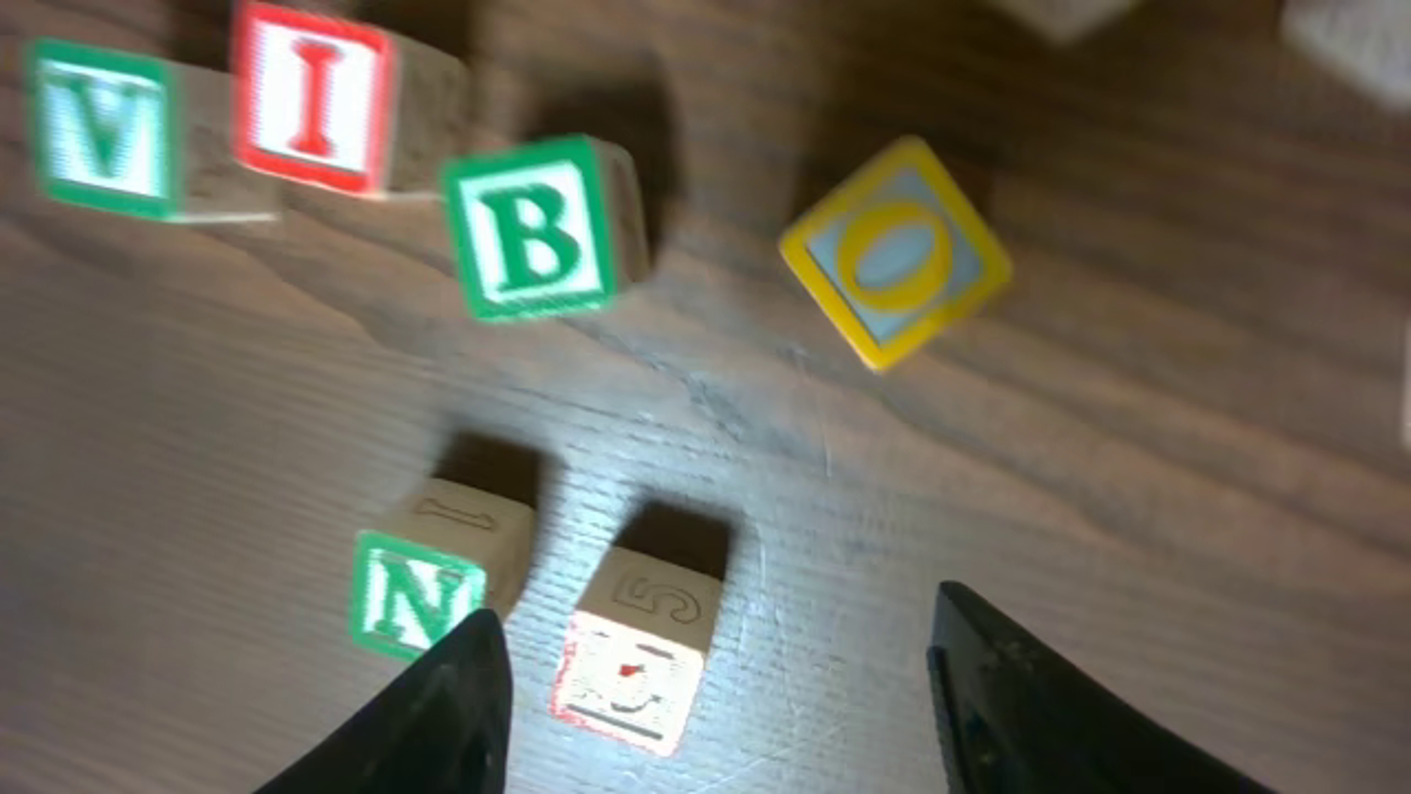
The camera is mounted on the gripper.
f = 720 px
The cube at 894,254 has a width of 2.9 centimeters.
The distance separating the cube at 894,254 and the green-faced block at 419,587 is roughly 11.9 centimeters.
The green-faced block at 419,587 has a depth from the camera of 15.4 centimeters.
